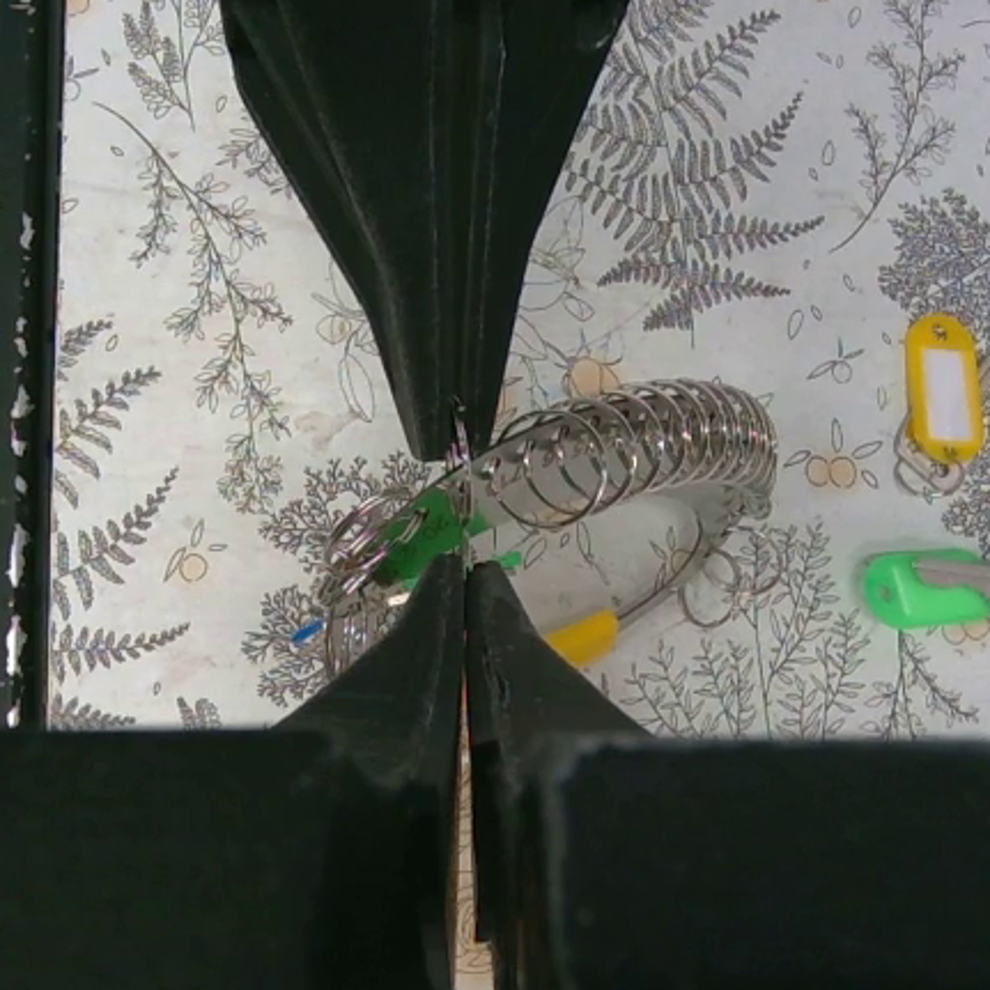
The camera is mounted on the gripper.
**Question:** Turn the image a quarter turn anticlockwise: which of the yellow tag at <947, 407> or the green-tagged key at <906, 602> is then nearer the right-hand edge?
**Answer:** the green-tagged key

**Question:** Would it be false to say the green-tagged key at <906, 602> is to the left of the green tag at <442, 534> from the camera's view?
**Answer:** yes

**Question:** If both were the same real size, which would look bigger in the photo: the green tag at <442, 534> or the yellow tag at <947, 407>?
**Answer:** the green tag

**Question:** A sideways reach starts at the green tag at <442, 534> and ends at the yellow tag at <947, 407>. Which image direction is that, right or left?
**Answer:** right

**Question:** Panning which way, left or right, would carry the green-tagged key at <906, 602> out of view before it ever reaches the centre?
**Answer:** left

